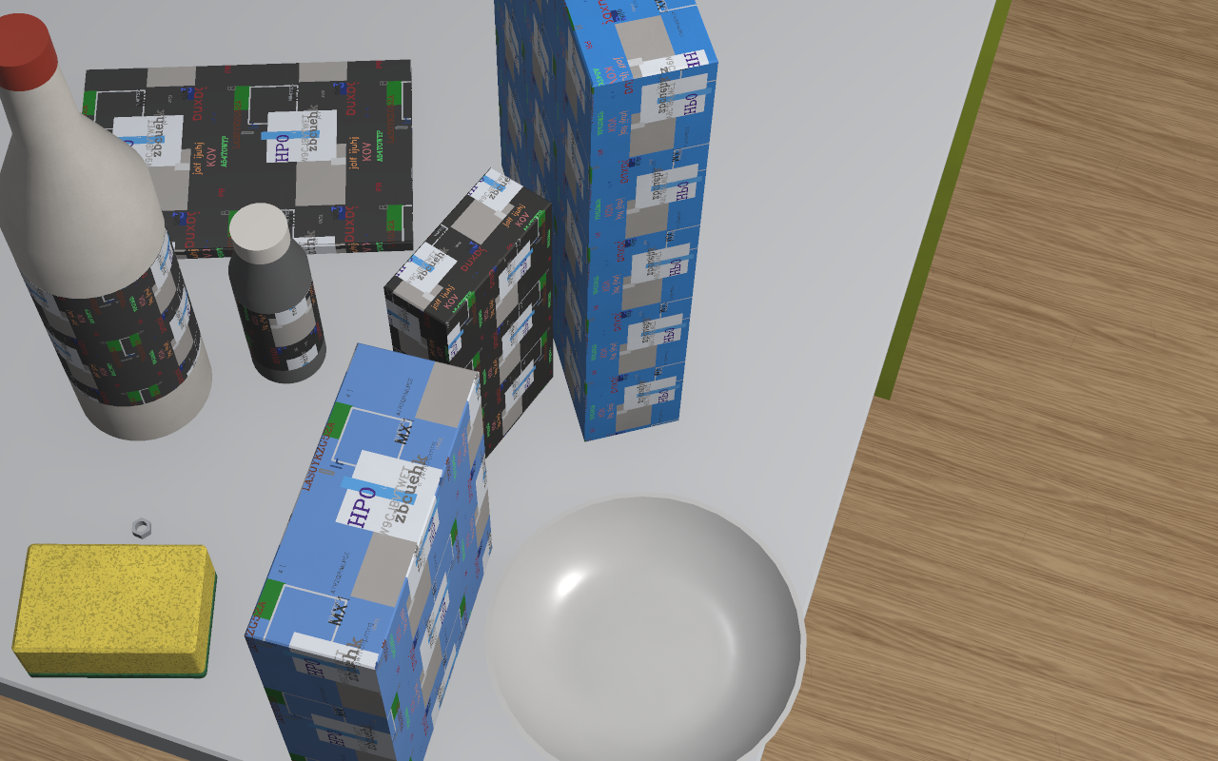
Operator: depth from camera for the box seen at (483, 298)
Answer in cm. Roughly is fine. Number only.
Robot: 94
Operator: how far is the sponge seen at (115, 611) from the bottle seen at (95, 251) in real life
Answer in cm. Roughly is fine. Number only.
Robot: 19
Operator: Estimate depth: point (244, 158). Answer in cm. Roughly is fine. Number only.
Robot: 116
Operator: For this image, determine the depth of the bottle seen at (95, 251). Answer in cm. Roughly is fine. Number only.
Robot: 91
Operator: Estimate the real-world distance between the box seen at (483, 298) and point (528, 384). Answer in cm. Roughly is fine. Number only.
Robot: 14
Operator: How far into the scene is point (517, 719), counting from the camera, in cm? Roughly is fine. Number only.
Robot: 97
